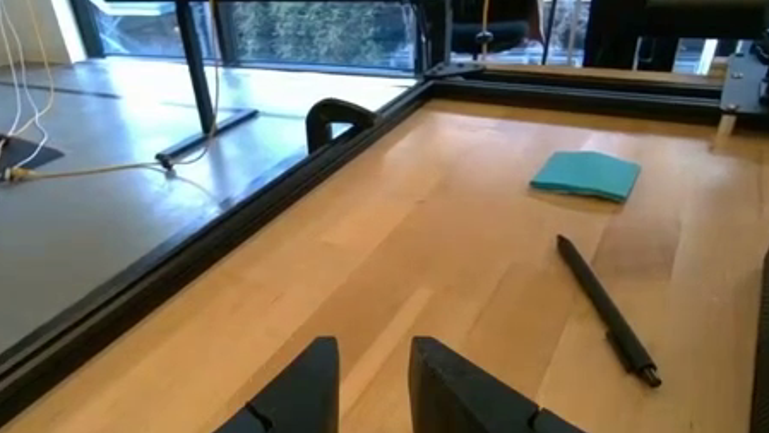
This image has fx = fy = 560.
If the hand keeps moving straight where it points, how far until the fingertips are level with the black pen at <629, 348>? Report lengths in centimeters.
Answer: 17.0 centimeters
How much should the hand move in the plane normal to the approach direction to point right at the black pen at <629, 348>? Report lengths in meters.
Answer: 0.155 meters to the right; 0.086 meters down
